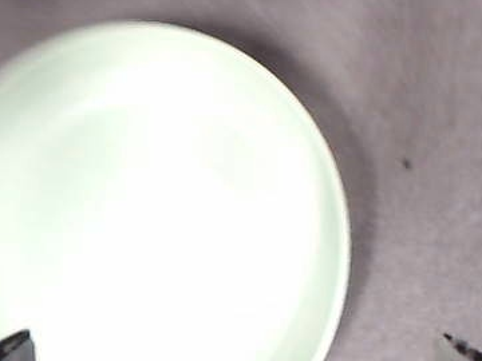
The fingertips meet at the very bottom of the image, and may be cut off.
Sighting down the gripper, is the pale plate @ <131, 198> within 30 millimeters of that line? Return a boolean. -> false
